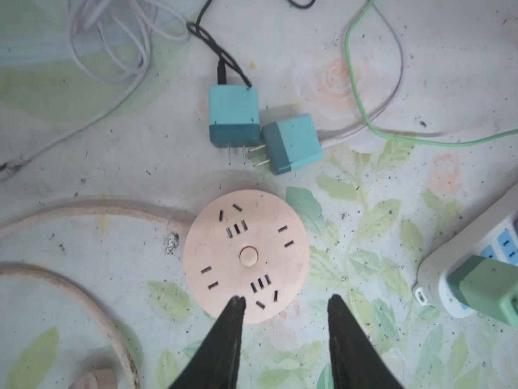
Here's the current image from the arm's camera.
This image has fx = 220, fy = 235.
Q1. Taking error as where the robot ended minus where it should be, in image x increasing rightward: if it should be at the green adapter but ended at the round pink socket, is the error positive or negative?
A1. Negative.

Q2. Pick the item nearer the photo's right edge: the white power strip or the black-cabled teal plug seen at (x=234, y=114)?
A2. The white power strip.

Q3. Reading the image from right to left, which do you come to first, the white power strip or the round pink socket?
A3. The white power strip.

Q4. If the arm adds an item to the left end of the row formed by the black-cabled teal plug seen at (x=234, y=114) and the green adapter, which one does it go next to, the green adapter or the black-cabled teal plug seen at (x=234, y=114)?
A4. The black-cabled teal plug.

